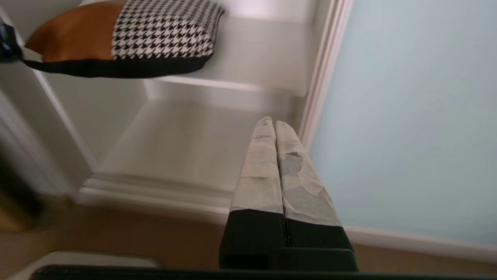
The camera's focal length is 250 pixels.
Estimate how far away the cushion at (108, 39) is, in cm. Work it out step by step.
Physical size ≈ 40.9 cm
Edges: (28, 39), (214, 39)
Size in the image = 214 − 28 = 186 px
Distance = focal length × physical size ÷ size in the image = 250 × 40.9 ÷ 186 = 55.0 cm
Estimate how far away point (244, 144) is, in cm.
109.4
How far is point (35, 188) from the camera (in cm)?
87.8
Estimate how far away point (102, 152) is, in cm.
99.0
